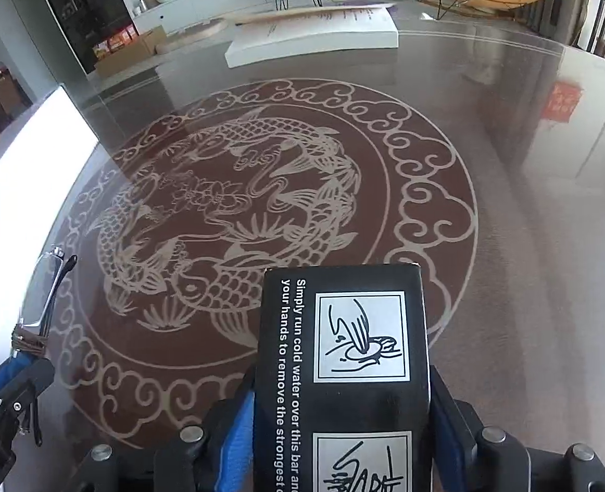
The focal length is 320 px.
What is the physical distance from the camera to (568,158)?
18.8 centimetres

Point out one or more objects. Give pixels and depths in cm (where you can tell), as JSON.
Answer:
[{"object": "black carton", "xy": [342, 401], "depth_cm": 9.4}, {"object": "flat white box", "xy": [313, 36], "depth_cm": 31.9}, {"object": "glass table", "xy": [542, 244]}]

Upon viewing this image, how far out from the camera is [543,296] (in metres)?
0.14

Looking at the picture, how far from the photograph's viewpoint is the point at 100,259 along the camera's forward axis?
22.2 cm

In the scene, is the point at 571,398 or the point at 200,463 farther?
the point at 571,398

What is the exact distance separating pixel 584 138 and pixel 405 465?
0.31 metres

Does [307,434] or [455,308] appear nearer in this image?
[307,434]

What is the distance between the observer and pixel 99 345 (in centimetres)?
18.0

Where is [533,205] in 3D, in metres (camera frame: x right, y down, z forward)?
(0.150, -0.033, 0.171)

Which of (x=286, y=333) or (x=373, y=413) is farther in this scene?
(x=286, y=333)

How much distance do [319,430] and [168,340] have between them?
0.12 m

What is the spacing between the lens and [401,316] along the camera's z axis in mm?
106

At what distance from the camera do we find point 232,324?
0.17 m

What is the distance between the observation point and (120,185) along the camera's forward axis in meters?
0.27

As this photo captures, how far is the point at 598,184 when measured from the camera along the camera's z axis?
17.0cm

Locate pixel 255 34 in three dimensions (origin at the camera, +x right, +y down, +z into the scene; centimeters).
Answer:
(-6.9, -28.2, 35.6)

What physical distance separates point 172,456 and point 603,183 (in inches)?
12.32

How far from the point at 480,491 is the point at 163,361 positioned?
0.17 meters
